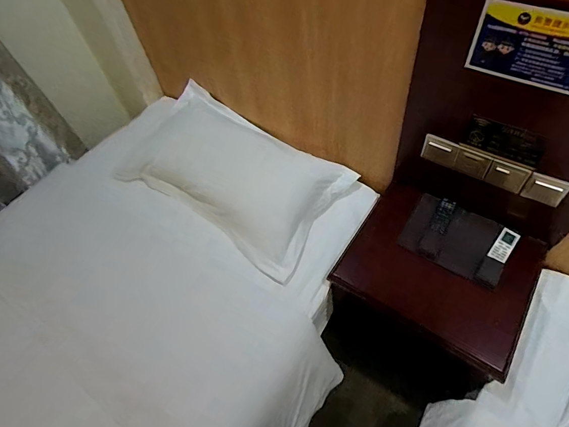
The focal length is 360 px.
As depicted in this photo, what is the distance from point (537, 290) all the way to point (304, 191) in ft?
2.410

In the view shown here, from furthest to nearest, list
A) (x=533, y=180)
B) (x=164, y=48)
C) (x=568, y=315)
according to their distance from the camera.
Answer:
(x=164, y=48) > (x=568, y=315) > (x=533, y=180)

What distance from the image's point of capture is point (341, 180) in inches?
45.26

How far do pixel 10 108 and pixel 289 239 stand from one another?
96.1 centimetres

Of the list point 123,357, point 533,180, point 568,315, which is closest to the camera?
point 533,180

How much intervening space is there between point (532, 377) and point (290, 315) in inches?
25.10

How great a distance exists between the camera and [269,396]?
0.952 meters

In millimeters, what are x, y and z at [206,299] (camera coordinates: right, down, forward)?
(-220, 243, 1048)

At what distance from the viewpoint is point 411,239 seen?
3.373ft

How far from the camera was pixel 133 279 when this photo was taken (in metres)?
1.271

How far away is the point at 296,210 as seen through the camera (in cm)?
110.2

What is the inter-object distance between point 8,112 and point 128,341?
0.810 meters

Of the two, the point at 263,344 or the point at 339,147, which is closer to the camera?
the point at 263,344

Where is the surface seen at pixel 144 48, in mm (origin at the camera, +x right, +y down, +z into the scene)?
(-516, -615, 1343)

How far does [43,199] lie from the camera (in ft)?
4.097

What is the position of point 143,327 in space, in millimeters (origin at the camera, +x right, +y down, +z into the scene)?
(-421, 342, 1126)

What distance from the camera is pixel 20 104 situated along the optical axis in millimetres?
1183

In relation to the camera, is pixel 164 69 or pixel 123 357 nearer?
pixel 123 357

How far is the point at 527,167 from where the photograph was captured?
804 millimetres

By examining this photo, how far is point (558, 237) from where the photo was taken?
37.37 inches

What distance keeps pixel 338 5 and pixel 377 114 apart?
0.302 m

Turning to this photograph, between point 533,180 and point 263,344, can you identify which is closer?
point 533,180

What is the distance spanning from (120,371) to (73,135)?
87.5cm
